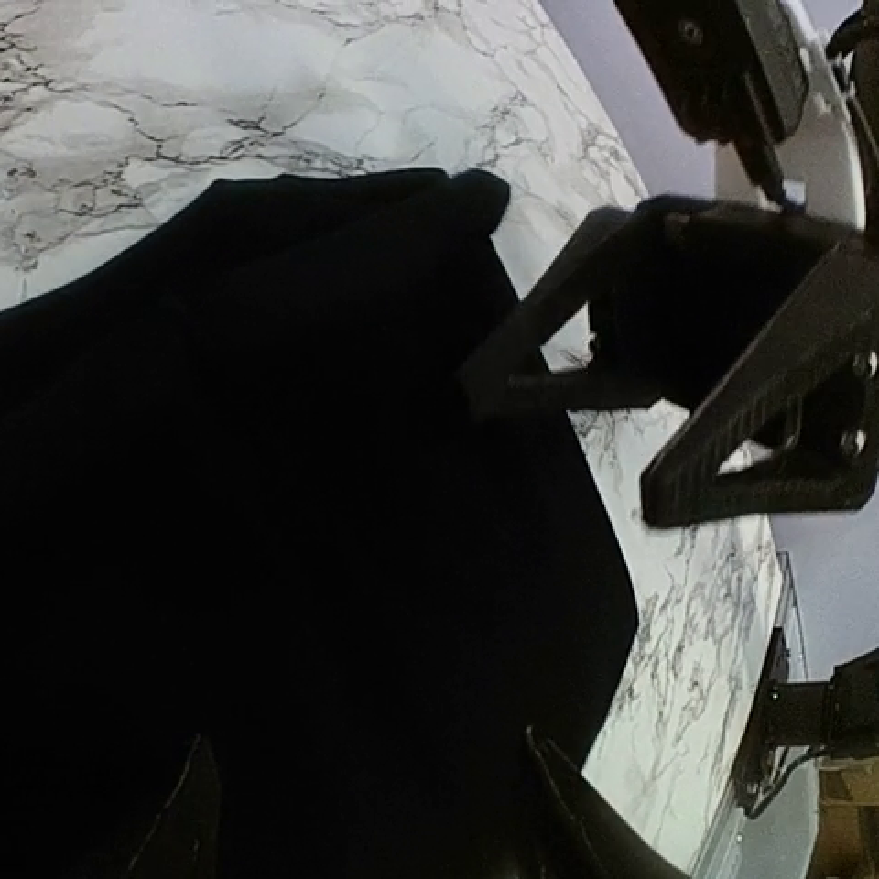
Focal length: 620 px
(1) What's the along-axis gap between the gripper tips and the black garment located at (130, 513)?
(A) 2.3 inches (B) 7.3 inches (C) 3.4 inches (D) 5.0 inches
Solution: A
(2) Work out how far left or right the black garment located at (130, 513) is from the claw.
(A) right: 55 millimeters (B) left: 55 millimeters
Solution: B
